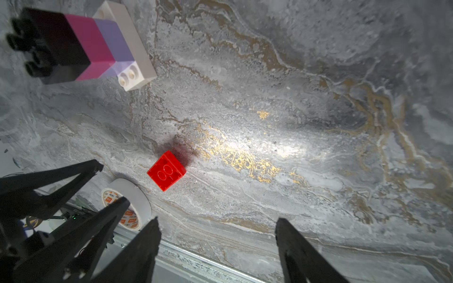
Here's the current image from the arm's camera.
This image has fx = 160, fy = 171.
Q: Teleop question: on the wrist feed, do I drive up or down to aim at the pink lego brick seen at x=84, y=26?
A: Up
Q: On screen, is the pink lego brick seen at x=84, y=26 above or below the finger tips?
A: Above
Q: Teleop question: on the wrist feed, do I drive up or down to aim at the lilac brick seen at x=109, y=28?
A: Up
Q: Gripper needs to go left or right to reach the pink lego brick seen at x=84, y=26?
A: Left
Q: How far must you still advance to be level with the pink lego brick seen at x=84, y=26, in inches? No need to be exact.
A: 3 inches
